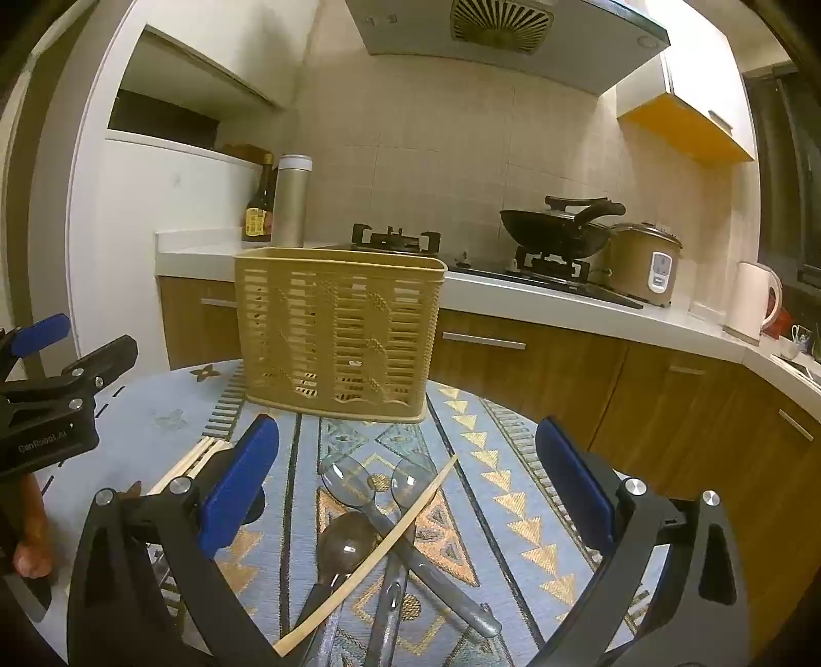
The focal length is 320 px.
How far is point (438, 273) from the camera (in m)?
0.243
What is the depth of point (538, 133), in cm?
88.0
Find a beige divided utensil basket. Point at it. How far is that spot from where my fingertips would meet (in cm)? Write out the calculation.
Where the fingertips would meet: pixel (411, 421), depth ≈ 12.9 cm
Beige divided utensil basket: pixel (337, 330), depth ≈ 25.8 cm
Ahead = object depth − fingertip depth = 25.8 − 12.9 = 12.9 cm
Right of the fingertips ≈ -6.0 cm
Down from the fingertips ≈ -4.0 cm
Distance = √(ahead² + right² + down²) = √(12.9² + (-6.0)² + (-4.0)²) = 14.8 cm
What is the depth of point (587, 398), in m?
0.551
